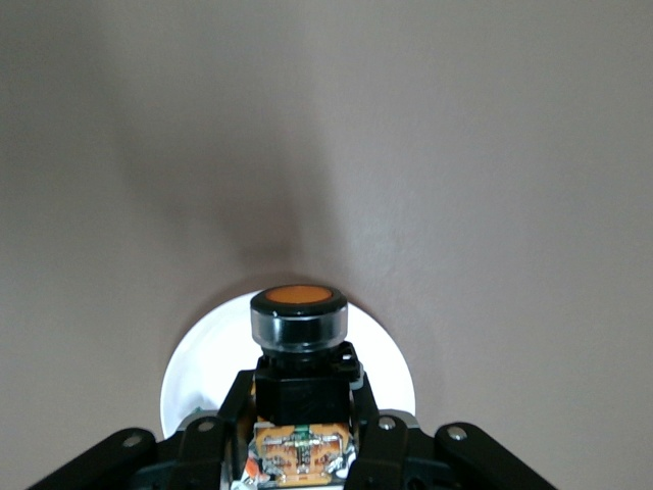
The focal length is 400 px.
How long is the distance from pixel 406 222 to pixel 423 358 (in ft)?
0.343

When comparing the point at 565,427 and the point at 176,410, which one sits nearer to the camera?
the point at 176,410

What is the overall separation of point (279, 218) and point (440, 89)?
0.145m

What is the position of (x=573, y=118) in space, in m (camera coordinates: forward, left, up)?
(0.278, -0.174, 0.091)

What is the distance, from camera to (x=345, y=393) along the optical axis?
13.3 centimetres

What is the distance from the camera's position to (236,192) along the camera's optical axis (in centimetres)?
28.0

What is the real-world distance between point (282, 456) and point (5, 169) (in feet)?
0.928

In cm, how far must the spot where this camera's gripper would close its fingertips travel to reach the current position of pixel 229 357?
14.1

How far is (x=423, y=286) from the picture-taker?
29.1cm

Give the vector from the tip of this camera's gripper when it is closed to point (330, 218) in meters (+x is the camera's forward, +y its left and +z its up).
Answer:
(0.120, -0.012, 0.080)

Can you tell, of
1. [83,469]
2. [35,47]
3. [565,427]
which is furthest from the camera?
[565,427]

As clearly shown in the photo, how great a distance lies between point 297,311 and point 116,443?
62mm

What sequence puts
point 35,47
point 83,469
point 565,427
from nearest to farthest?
point 83,469
point 35,47
point 565,427

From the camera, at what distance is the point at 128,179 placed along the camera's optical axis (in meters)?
0.277

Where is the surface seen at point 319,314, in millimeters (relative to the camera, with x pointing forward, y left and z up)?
(130, 3, -22)

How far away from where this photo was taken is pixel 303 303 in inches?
5.30

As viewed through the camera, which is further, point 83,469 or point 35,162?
point 35,162

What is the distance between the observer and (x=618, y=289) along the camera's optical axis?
0.966 feet

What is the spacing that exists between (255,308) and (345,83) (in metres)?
0.194

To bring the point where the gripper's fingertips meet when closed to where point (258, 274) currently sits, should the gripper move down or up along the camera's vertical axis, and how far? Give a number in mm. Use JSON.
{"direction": "up", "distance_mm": 40}

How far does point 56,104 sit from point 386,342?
28.4 cm

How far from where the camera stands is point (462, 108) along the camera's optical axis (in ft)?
0.905

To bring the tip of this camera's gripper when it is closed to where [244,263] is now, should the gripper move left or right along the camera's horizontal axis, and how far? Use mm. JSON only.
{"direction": "left", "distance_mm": 50}

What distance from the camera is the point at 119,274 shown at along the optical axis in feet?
0.936

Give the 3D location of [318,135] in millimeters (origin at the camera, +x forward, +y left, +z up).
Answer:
(276, 7, 78)

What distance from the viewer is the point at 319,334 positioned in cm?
13.0
